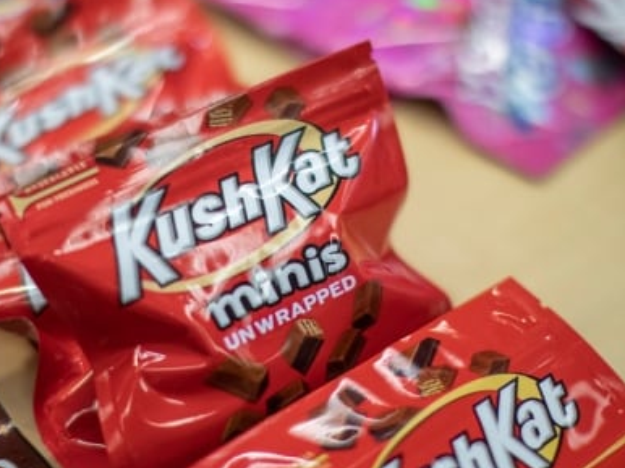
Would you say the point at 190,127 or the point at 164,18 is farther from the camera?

point at 164,18

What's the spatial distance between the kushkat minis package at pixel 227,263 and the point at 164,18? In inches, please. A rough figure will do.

4

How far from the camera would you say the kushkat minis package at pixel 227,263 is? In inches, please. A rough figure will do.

16

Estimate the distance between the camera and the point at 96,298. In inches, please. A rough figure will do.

16

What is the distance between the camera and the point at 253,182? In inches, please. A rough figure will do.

16

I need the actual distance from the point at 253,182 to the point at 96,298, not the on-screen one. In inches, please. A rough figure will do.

2

